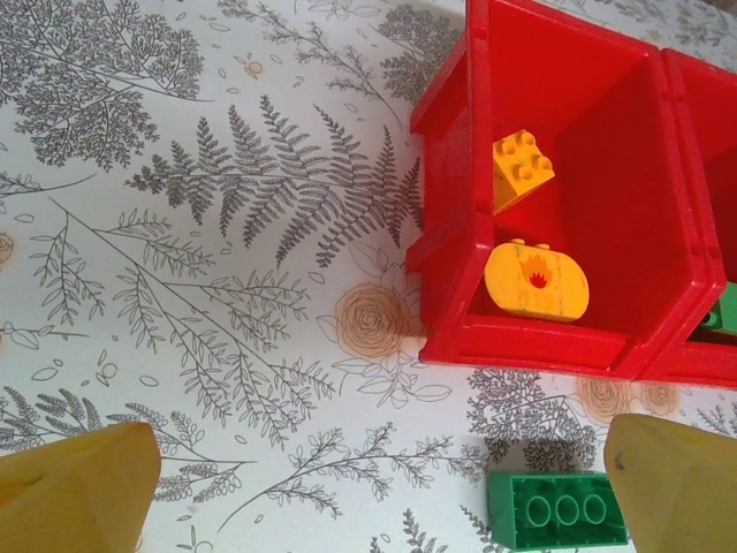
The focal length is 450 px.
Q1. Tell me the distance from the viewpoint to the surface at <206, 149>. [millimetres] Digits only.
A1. 235

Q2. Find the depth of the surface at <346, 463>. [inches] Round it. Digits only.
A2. 8

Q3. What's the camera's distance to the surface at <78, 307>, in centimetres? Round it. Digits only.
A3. 20

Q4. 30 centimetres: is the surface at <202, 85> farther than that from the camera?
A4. no

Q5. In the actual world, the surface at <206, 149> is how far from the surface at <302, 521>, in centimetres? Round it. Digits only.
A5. 19

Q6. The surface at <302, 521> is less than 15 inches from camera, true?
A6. yes

